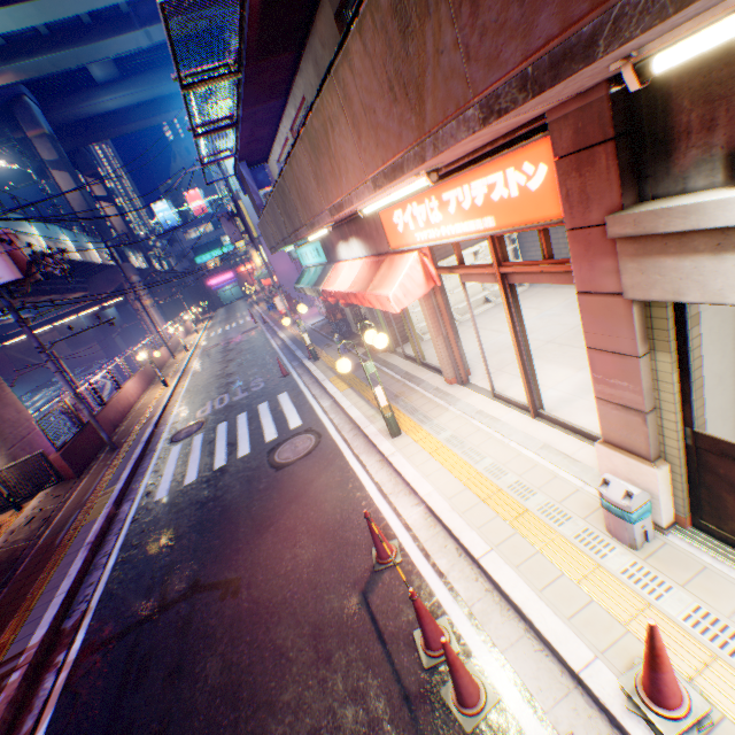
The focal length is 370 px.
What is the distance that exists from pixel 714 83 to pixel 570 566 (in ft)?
13.6

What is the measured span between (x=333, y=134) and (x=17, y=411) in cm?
1560

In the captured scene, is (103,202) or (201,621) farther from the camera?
(103,202)

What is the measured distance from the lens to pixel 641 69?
190cm

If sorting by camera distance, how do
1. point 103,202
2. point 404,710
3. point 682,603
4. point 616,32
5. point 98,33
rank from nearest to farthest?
point 616,32 → point 682,603 → point 404,710 → point 98,33 → point 103,202

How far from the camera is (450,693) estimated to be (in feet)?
11.3

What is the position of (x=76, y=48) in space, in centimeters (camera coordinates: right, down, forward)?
(-2190, -2397, 2764)

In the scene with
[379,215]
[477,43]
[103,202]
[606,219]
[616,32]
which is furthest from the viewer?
[103,202]

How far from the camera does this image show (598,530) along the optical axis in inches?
162

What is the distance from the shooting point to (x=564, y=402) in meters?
6.37

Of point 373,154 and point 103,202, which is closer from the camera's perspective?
point 373,154

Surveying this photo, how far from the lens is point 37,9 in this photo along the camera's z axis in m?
23.2

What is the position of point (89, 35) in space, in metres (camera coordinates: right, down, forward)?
(-20.96, -25.02, 27.66)

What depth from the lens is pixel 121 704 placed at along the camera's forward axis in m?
4.59

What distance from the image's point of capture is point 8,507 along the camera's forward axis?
36.8 feet

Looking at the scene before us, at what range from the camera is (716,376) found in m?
3.86

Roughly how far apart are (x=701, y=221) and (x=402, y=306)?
14.0ft

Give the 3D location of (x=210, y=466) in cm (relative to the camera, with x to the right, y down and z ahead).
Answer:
(-415, 263, 972)

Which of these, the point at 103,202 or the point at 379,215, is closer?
the point at 379,215

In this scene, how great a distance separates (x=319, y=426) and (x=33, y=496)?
10.5m

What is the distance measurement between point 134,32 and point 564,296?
124ft

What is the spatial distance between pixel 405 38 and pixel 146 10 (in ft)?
130

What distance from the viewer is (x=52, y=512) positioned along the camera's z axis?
399 inches
